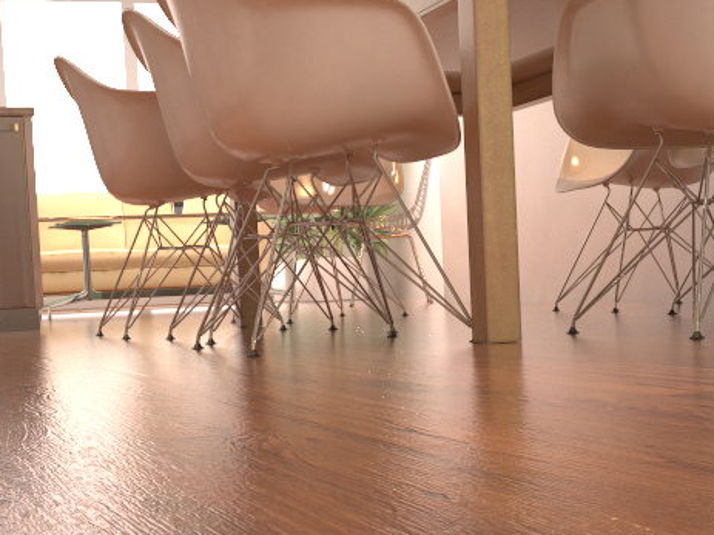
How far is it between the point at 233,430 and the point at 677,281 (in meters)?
3.81

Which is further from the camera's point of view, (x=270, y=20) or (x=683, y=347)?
(x=270, y=20)

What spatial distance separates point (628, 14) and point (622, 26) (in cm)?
3

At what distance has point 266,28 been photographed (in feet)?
8.93

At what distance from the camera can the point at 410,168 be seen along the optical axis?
969cm

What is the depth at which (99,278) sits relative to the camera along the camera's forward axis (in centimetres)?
885

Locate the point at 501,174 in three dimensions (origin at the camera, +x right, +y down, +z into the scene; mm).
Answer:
(289, -183, 2737)

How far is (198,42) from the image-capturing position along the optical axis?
2841mm

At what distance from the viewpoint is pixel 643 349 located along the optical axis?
231 centimetres

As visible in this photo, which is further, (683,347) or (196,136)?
(196,136)

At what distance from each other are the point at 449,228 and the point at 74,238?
3212 mm

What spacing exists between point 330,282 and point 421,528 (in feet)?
29.2

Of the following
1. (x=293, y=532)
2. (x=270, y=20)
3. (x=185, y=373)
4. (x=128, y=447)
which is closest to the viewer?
(x=293, y=532)

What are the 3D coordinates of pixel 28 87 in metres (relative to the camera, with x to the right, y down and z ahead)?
(-2.52, -1.37, 10.56)

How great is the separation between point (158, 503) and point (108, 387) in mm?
1127

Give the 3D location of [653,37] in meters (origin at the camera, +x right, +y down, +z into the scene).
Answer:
(0.58, -0.44, 2.69)

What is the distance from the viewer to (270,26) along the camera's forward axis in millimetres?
2718

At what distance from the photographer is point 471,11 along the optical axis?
274cm

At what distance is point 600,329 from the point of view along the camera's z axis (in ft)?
10.4

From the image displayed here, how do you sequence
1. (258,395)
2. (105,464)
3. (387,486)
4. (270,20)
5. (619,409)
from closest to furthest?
1. (387,486)
2. (105,464)
3. (619,409)
4. (258,395)
5. (270,20)

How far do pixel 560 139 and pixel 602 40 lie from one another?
326 cm

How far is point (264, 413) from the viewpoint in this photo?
146cm

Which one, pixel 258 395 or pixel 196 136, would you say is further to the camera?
pixel 196 136
